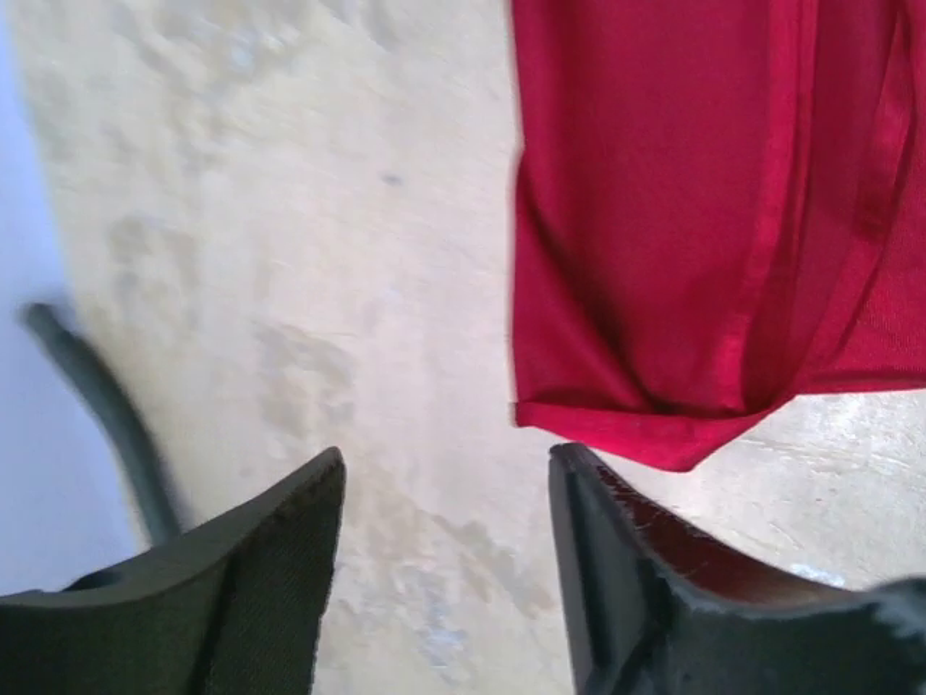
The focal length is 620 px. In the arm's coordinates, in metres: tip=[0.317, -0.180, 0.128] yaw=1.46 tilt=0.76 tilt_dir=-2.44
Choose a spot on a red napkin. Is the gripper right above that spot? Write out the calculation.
Red napkin: at (754, 188)
Spot straight below the gripper: (612, 356)
Error right in the picture ~ 0.036 m
Error up in the picture ~ 0.057 m
Picture right, in the arm's axes = (cos(yaw), sin(yaw)) = (cos(1.46), sin(1.46)) = (0.111, 0.994)
Picture up, in the arm's axes = (-sin(yaw), cos(yaw)) = (-0.994, 0.111)
Move = error right * picture right + error up * picture up = 0.036 * (0.111, 0.994) + 0.057 * (-0.994, 0.111) = (-0.053, 0.042) m
Target = tip + move = (0.317, -0.180) + (-0.053, 0.042) = (0.264, -0.138) m
Length of the move = sqrt((-0.053)**2 + 0.042**2) = 0.068 m
Lined up (within 0.02 m)? 0.068 >= 0.02, so no
